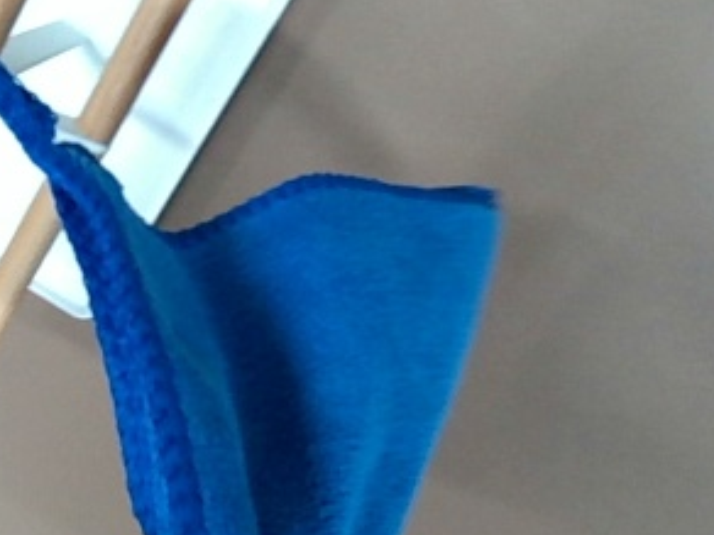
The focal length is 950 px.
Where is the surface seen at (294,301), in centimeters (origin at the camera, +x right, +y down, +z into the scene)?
(-1.3, 0.8, 20.2)

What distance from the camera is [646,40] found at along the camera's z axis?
432mm

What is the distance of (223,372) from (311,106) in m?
0.278

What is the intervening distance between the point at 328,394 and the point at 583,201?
0.966ft

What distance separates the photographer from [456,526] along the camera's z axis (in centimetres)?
51.8

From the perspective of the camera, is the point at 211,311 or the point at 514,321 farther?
the point at 514,321

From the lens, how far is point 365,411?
0.189 m

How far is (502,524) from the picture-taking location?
1.693 ft

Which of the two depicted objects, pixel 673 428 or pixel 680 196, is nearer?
pixel 680 196

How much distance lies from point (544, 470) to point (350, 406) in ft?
1.117

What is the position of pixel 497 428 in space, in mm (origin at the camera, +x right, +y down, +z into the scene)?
(74, 86, 497)

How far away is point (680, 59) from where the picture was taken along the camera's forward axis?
434 millimetres

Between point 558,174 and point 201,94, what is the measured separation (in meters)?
0.169

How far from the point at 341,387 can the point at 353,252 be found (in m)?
0.035

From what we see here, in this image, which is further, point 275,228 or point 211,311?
point 275,228

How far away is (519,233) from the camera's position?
46.2 centimetres

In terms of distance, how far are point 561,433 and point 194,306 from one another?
346mm

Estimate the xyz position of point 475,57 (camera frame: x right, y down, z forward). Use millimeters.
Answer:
(52, -92, 437)

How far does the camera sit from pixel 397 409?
0.191m

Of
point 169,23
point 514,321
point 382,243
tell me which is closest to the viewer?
point 382,243

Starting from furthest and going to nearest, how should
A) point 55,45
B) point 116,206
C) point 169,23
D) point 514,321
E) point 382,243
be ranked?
point 514,321
point 55,45
point 169,23
point 382,243
point 116,206

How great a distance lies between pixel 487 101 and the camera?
1.452 ft

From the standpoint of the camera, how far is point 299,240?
0.705 feet
